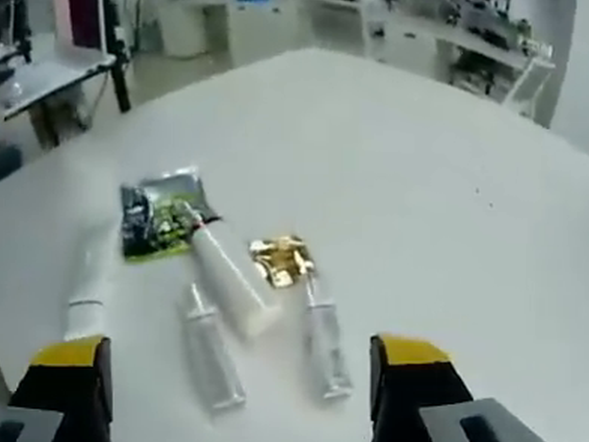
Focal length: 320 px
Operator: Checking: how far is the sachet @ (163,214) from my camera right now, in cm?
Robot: Roughly 37.6cm.
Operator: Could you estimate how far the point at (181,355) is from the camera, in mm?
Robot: Roughly 254mm.
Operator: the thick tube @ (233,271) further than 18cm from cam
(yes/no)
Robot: Yes.
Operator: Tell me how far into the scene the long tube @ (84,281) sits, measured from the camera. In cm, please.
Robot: Roughly 26.3cm.
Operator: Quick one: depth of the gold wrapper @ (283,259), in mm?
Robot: Roughly 343mm.
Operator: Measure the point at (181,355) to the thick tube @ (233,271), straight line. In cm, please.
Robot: Roughly 9.2cm.
